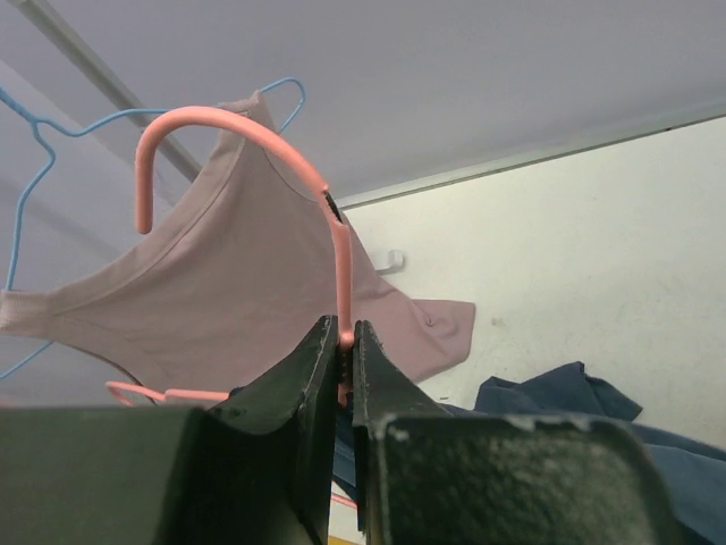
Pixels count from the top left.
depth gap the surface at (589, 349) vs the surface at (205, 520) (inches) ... 21.2
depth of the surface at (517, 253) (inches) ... 26.1
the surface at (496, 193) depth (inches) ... 28.5
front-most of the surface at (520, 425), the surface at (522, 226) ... surface at (520, 425)
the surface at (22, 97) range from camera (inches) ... 22.2
